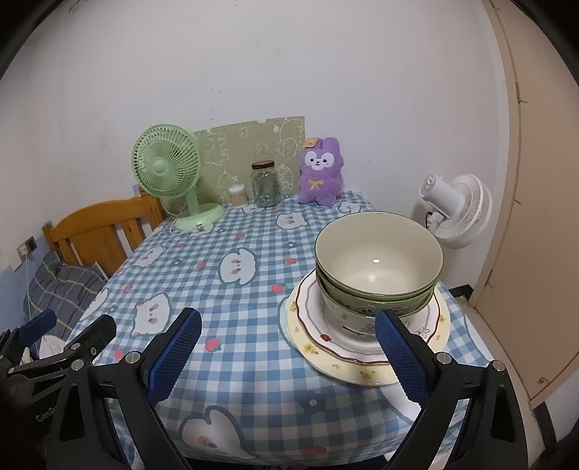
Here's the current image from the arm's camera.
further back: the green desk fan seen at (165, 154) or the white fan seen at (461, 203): The white fan
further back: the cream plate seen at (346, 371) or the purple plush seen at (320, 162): The purple plush
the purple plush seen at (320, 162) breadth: 120mm
